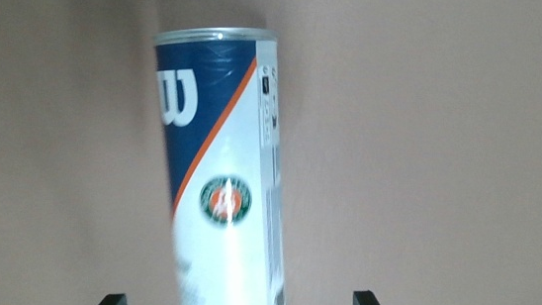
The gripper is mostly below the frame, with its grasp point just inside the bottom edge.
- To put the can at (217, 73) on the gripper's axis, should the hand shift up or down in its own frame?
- up
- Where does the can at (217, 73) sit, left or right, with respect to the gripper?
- left
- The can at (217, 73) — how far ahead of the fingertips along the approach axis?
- 3 centimetres
